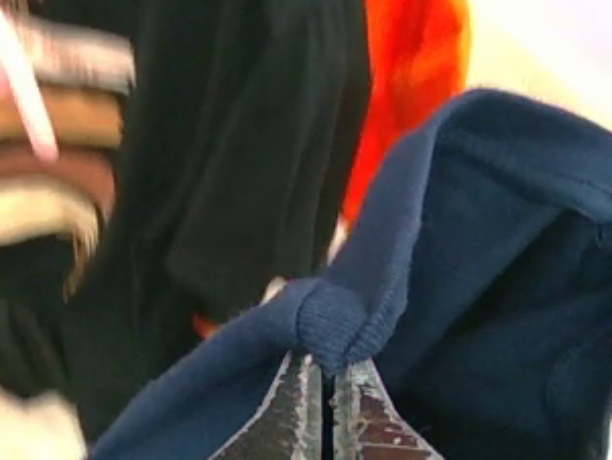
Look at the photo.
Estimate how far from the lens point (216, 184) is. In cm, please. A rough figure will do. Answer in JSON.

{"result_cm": 43}

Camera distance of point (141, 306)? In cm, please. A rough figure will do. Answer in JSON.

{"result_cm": 56}

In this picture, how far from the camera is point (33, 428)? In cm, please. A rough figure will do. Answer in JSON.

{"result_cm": 63}

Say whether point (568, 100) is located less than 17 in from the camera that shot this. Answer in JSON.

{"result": false}

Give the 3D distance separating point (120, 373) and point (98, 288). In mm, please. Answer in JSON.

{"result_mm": 66}

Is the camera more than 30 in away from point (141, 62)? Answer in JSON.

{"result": false}

